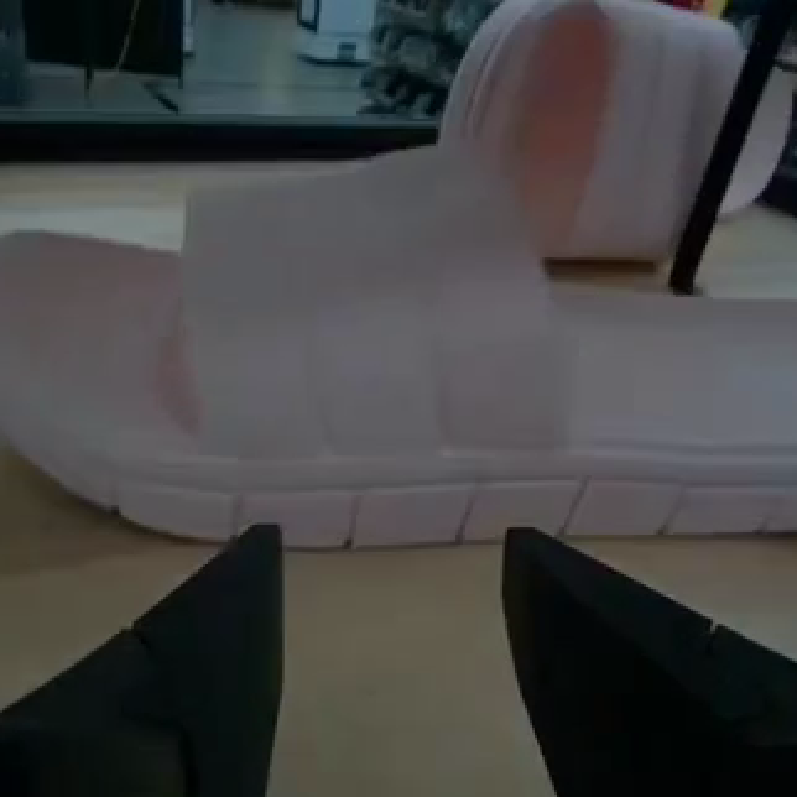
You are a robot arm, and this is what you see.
More than 90 millimeters wide: is that true of the strap at (370, 310)? (Y/N)
N
